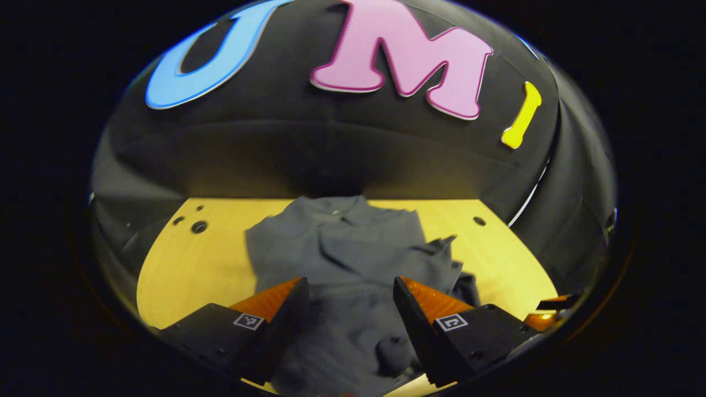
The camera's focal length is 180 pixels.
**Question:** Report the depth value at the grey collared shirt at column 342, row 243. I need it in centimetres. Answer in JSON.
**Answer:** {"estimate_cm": 36.3}

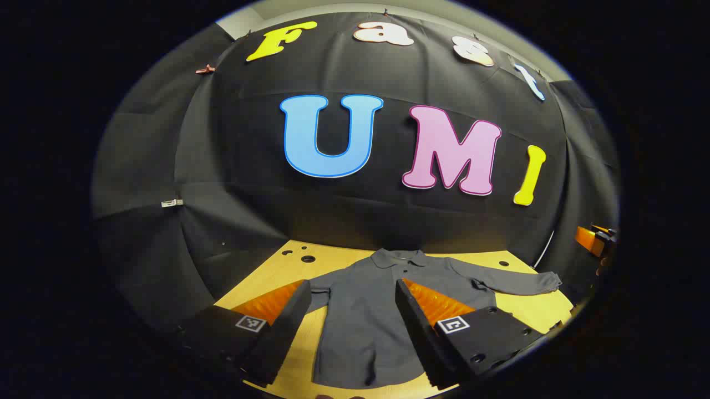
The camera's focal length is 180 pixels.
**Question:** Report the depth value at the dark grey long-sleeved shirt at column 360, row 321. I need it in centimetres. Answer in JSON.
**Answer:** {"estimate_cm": 32.3}

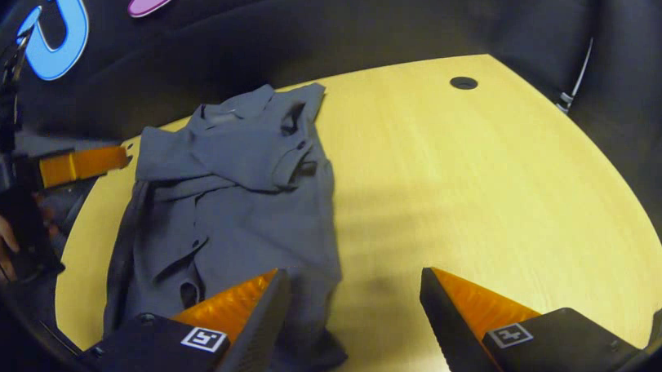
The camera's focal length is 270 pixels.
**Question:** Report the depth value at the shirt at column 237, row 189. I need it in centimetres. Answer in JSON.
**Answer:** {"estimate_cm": 36.8}

